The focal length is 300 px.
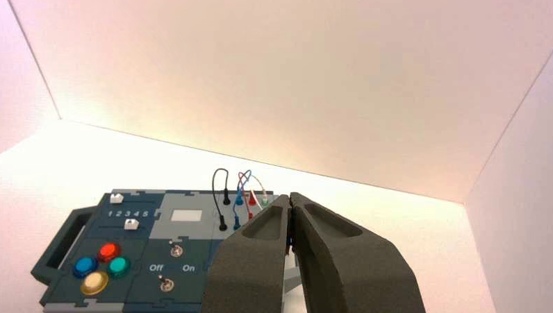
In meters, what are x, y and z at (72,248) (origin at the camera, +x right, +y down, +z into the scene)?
(-0.304, 0.137, 0.430)

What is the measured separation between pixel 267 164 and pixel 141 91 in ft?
1.200

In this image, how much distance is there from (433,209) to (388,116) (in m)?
0.237

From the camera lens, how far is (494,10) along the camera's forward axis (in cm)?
45.1

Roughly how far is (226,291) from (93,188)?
0.712 m

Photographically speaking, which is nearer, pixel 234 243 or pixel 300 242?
pixel 234 243

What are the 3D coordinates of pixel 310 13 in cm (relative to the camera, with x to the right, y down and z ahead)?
(6.0, -25.5, 52.3)

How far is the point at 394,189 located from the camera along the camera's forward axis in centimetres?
69.3

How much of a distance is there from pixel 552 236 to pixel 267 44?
53.4 centimetres

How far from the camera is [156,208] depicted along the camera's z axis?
49.9 centimetres

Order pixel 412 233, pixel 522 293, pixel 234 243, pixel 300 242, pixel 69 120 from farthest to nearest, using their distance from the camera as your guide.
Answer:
pixel 69 120
pixel 412 233
pixel 522 293
pixel 300 242
pixel 234 243

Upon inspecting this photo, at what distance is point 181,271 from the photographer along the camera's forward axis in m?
0.409

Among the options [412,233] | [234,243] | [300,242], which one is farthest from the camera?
[412,233]

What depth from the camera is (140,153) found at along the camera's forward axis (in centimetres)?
76.5

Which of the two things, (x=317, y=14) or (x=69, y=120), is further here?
(x=69, y=120)

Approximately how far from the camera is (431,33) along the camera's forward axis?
0.490 meters

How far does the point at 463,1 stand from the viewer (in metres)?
0.455

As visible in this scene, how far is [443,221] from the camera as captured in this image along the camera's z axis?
0.624m

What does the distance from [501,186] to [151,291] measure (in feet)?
1.955

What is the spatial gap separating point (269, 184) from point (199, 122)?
0.778ft

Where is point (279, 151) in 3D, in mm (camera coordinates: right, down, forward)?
(7, -12, 719)

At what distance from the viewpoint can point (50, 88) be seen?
0.811 metres

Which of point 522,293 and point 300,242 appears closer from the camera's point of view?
point 300,242
